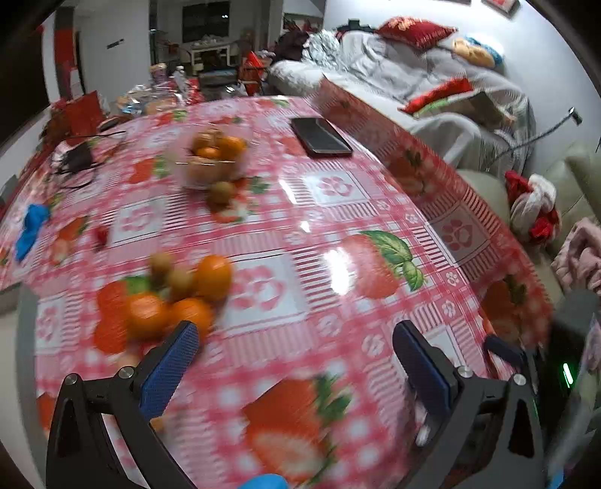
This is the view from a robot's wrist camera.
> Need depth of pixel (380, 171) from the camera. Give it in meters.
About 0.324 m.
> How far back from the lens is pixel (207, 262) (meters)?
About 0.167 m.
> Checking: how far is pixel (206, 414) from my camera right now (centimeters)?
About 12.6 cm.
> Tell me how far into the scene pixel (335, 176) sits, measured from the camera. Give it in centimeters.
About 30.2 cm.
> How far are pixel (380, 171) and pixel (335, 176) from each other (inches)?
About 3.2 in.
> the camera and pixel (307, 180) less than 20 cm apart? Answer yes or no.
No.
